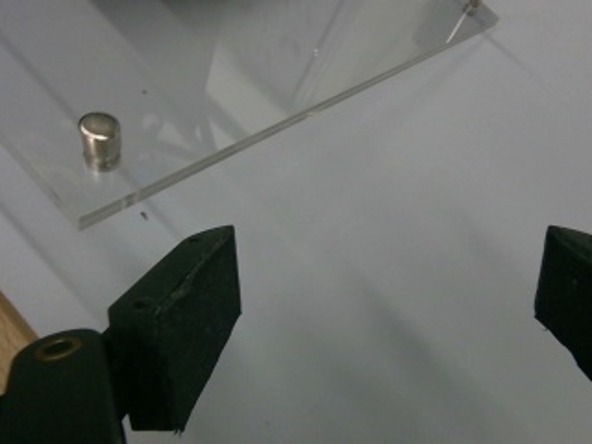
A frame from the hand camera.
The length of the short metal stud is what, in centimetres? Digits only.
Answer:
1.9
